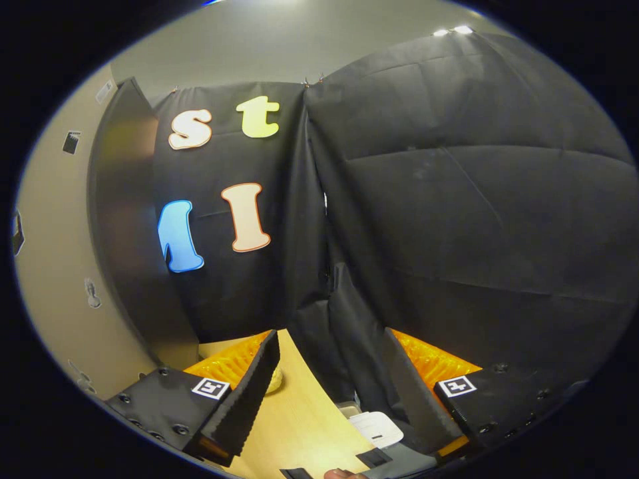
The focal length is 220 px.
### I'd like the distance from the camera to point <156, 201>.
64.4 centimeters, roughly.

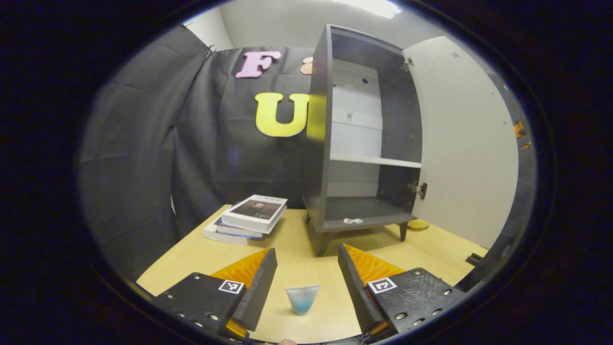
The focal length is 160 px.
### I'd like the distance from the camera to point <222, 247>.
41.7 centimeters, roughly.

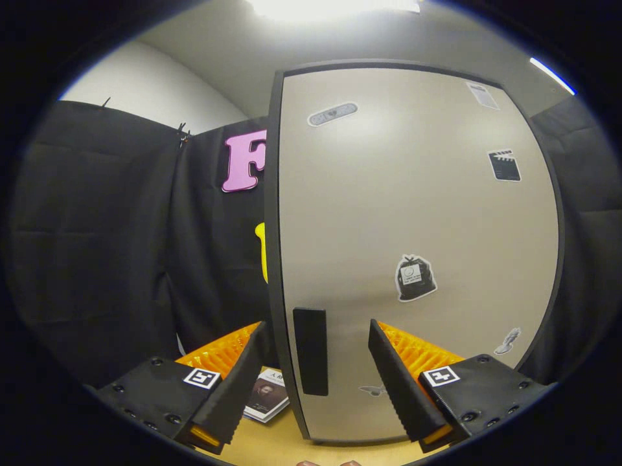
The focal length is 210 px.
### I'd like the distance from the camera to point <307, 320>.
17.6 centimeters, roughly.

